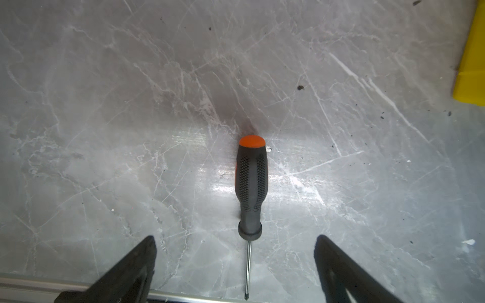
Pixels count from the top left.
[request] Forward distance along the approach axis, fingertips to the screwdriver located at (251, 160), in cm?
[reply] 5.7 cm
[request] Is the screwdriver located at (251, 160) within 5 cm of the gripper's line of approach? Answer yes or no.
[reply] yes
